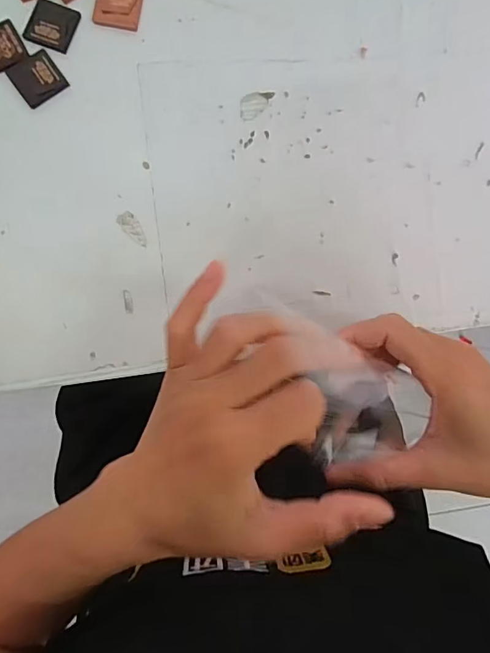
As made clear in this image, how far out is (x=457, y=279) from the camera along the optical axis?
0.346m

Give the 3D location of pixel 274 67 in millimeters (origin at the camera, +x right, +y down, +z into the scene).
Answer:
(23, -203, 335)

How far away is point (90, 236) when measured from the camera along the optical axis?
0.320 meters

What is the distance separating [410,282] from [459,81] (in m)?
0.168

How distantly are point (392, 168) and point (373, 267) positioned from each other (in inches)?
3.10

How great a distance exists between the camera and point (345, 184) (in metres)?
0.338

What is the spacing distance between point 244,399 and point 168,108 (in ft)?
0.798

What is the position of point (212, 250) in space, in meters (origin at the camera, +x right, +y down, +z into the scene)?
(-0.025, -0.057, 0.328)

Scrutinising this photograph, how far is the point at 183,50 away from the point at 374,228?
0.202m

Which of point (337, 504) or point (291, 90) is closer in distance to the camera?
point (337, 504)

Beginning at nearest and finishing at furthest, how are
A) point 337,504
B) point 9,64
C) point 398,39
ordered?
point 337,504 → point 9,64 → point 398,39

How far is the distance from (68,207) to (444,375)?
27.1 cm

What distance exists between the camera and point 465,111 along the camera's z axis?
34.8cm

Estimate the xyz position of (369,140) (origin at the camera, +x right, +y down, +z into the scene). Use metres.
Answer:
(0.096, -0.144, 0.339)

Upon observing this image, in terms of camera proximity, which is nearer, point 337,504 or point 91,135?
point 337,504

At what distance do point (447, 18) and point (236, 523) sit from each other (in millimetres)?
400

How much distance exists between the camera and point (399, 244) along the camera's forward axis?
0.342m

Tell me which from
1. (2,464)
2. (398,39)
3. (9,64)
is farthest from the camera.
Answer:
(2,464)

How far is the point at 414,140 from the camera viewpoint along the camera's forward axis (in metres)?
0.343

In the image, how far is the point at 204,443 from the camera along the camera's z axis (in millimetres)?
194

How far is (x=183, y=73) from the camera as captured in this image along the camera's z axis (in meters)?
0.326

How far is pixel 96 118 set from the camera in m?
0.320

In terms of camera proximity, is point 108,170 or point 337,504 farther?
point 108,170
